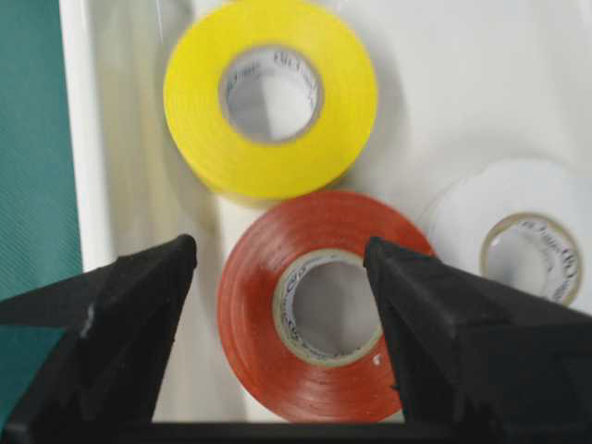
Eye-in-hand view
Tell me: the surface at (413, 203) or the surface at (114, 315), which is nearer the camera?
the surface at (114, 315)
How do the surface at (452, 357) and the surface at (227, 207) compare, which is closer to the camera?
the surface at (452, 357)
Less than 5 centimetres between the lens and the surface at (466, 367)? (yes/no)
no
